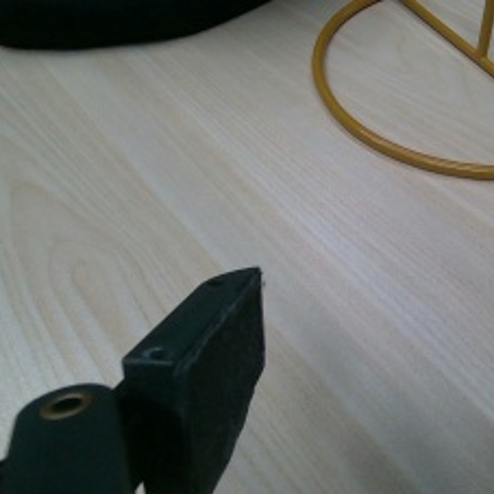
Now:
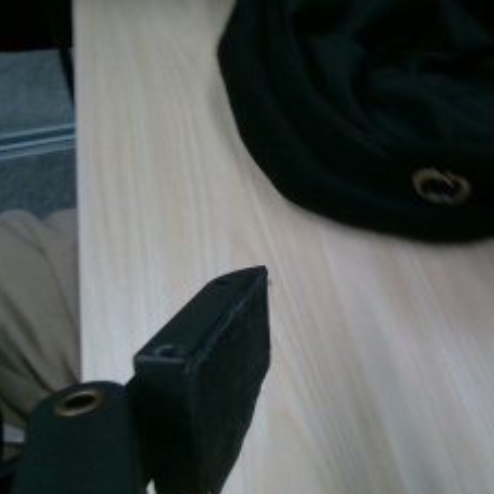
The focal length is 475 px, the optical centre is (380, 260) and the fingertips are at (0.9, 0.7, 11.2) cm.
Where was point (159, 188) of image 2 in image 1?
out of view
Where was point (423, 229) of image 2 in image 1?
[149, 32]
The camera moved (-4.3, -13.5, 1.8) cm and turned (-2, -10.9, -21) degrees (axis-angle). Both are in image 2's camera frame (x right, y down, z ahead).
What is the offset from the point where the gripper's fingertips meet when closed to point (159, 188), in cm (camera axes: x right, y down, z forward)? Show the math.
Same point in image 1: out of view, so can't triangulate
Depth by eye ≈ 23.7 cm
Right of the camera = (x - centre x) × depth / focal length = (159 - 380) × 23.7 / 475 = -11.0 cm
Down from the camera = (y - centre y) × depth / focal length = (188 - 260) × 23.7 / 475 = -3.6 cm
Offset = (right, down, depth) - fingertips = (-11.0, -3.6, 23.7) - (0.9, 0.7, 11.2) = (-11.9, -4.3, 12.5) cm
Between the fingers? no
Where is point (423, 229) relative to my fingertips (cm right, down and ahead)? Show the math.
Same point in image 1: (149, 32)
Lens distortion: small
Corrected for the turn = (149, 32) rotated by (2, 10.9, 21) degrees = (341, -25)
Disparity in y = -25 - 229 = -254 px
Pixels from centre = -25 - 260 = -285 px
Depth = (focal length × move down - pixels from centre × move ahead) / disparity = (475 × (-13.5) - (-285) × 1.8) / (-254) = (-6412.5 - (-513)) / (-254) = -5899.5 / (-254) = 23.2 cm
Right of the camera = (x - centre x) × depth / focal length = (423 - 380) × 23.2 / 475 = 2.1 cm
Down from the camera = (y - centre y) × depth / focal length = (229 - 260) × 23.2 / 475 = -1.5 cm
Offset = (right, down, depth) - fingertips = (2.1, -1.5, 23.2) - (0.9, 0.7, 11.2) = (1.2, -2.2, 12.0) cm
Between the fingers? no
